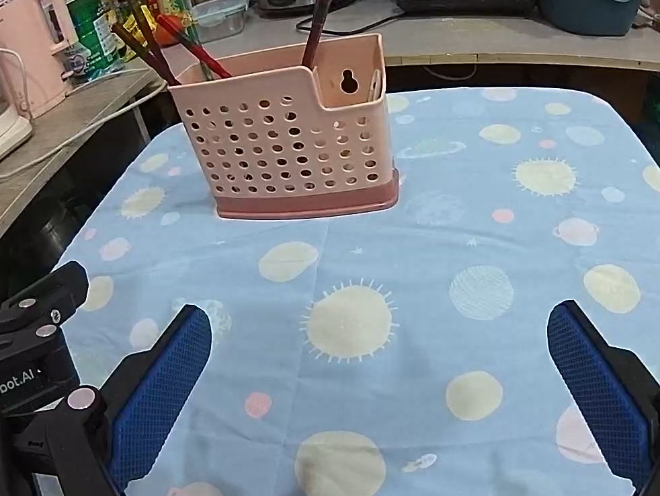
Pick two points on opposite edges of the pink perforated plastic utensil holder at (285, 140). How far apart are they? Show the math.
True size: about 15.9 cm
Edge pixels: (272, 48), (296, 217)
Size in pixels = sqrt((296 - 272)^2 + (217 - 48)^2) = 171 px
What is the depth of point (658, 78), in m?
0.722
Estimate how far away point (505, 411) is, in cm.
21.9
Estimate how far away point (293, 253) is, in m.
0.349
